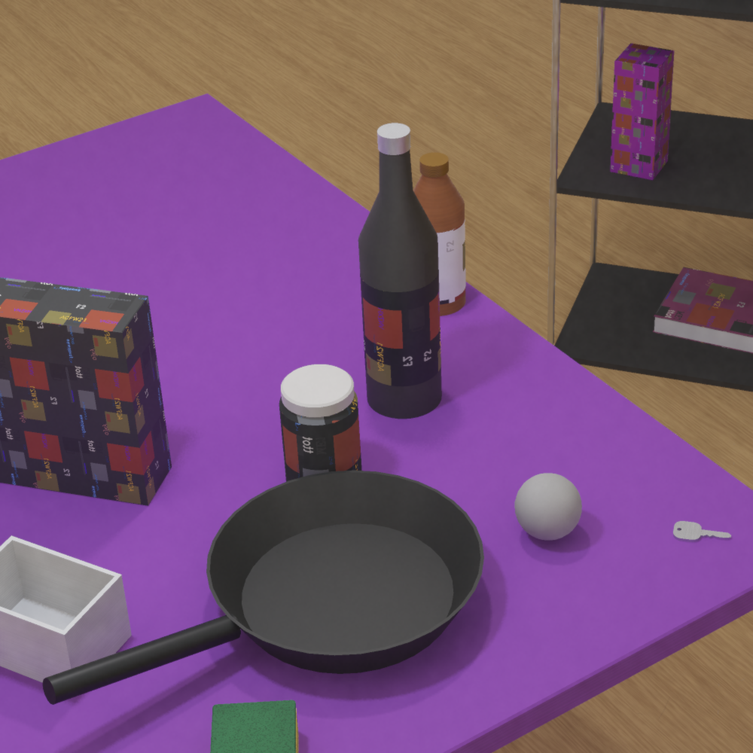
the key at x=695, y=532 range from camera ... 161 cm
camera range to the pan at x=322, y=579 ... 157 cm
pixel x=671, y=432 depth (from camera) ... 173 cm
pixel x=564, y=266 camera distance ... 316 cm
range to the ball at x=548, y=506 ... 157 cm
